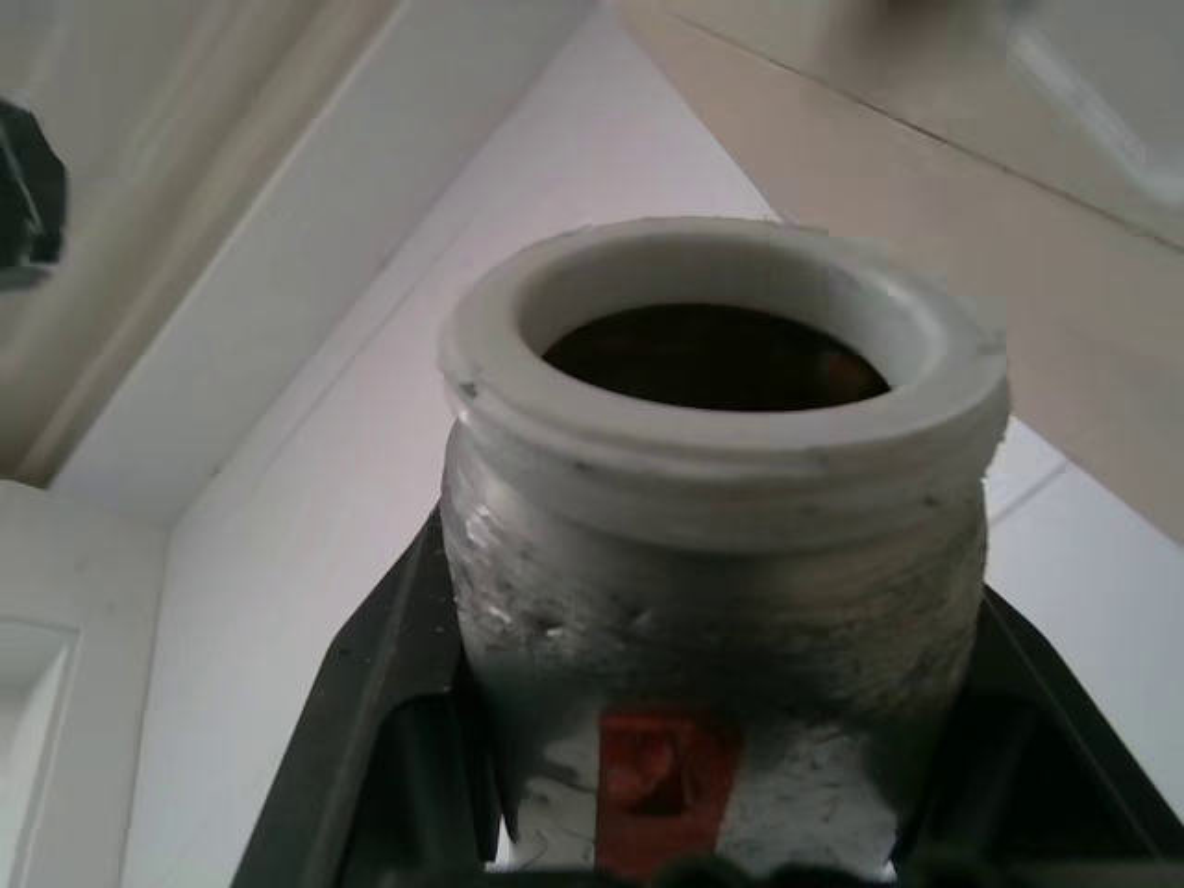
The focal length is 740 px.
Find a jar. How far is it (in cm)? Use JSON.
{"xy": [783, 609], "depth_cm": 5.3}
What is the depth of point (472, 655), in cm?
6.2
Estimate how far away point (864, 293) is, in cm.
6.1
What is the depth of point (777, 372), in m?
0.068
